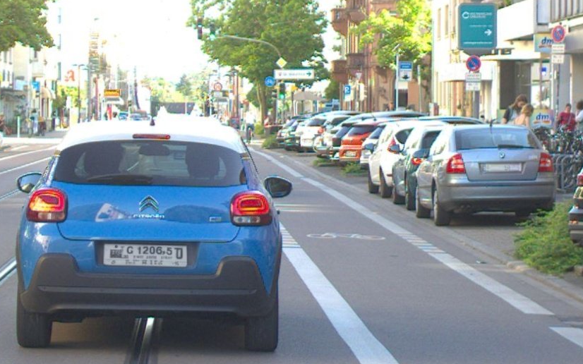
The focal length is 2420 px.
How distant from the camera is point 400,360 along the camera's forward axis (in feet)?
51.3

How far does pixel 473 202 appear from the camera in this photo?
3430 centimetres

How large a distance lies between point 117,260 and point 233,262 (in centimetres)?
74

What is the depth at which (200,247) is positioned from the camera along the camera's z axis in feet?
48.5

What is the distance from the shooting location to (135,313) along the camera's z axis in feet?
48.2

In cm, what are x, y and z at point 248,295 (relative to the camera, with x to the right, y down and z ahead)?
(-26, 69, 1479)

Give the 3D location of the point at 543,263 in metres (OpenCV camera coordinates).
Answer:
(2.74, 0.88, 26.33)

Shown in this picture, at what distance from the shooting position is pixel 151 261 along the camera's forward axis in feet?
48.5

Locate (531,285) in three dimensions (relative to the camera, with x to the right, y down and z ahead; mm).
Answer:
(2352, 1004, 23749)

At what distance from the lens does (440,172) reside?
37686 mm

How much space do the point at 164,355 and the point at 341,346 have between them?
1.32m

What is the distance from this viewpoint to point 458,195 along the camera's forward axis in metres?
35.0

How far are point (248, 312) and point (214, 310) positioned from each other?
0.21 meters

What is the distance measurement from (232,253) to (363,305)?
5.61 m

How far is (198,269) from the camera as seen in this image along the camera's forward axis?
1479 centimetres

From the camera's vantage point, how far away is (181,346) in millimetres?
15863
